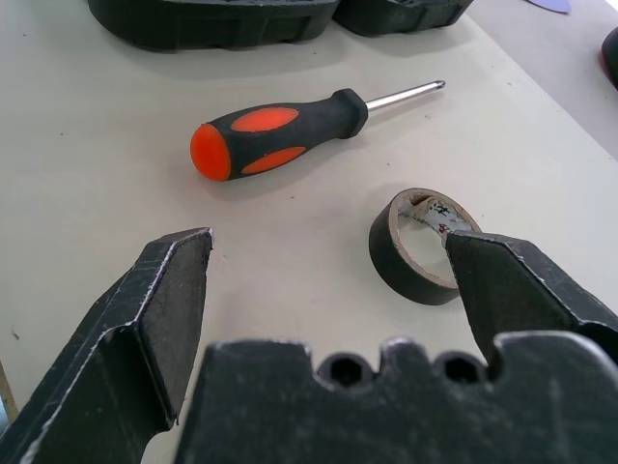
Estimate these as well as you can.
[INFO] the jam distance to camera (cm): no jam visible
